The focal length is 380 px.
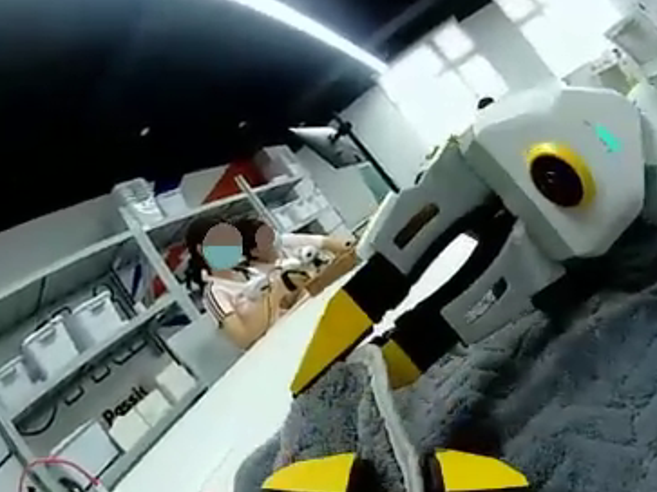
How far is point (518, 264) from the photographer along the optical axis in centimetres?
15.1

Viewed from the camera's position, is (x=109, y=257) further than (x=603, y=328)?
Yes

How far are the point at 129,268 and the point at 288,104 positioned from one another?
2.93m

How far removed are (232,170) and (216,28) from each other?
2.51 meters

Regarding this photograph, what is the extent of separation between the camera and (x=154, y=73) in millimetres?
2475

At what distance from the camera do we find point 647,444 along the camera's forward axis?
6.7 centimetres

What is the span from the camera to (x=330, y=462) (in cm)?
9.5

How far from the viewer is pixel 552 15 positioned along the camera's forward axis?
13.439 ft

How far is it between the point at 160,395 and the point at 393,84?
5.34 meters

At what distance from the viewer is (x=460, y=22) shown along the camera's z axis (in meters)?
4.83

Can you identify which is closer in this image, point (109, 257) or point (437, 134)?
point (109, 257)

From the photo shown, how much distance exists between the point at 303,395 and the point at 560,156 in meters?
0.13

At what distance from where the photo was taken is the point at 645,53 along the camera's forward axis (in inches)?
56.92

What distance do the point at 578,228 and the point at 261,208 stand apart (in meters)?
3.81

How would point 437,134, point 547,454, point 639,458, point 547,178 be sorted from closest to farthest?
point 639,458 → point 547,454 → point 547,178 → point 437,134

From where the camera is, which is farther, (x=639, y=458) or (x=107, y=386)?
(x=107, y=386)

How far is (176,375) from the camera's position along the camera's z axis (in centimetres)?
237.5

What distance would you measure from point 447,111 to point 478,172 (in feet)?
19.15

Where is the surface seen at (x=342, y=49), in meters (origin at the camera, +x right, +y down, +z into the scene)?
(0.087, -2.183, 3.851)

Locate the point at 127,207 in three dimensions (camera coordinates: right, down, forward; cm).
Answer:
(-152.3, -32.0, 259.2)

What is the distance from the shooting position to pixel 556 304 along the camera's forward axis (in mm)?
156

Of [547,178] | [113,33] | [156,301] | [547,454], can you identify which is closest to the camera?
[547,454]

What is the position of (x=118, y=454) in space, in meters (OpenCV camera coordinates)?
(-1.287, 1.149, 1.741)
